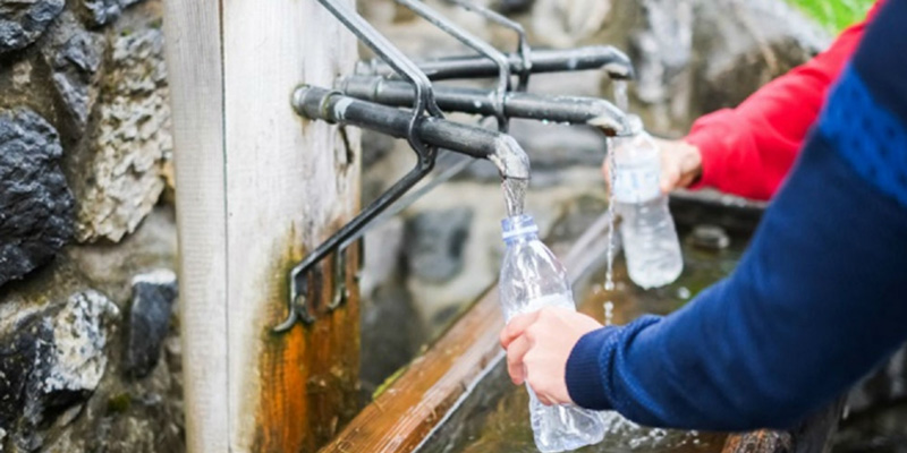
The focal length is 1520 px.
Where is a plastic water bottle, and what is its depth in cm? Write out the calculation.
Position in the image: (645, 211)
Endpoints: (629, 118), (657, 285)
Size in the image = √((657 - 629)² + (285 - 118)²) = 169 px
Actual size ≈ 23.4 cm
Depth = focal length · actual size / size in the image = 1520 · 23.4 / 169 = 210.5 cm
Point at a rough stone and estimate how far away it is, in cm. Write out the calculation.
Position in the image: (126, 139)
Endpoints: (106, 237), (149, 28)
Size in the image = √((149 - 106)² + (237 - 28)²) = 213 px
Actual size ≈ 23.4 cm
Depth = focal length · actual size / size in the image = 1520 · 23.4 / 213 = 167.0 cm
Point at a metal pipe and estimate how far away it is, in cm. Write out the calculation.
Position in the image: (489, 108)
Endpoints: (337, 85), (625, 117)
Size in the image = √((625 - 337)² + (117 - 85)²) = 290 px
Actual size ≈ 29.4 cm
Depth = focal length · actual size / size in the image = 1520 · 29.4 / 290 = 154.1 cm
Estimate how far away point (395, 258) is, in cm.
247.2
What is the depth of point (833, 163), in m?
1.095
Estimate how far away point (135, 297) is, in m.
1.719
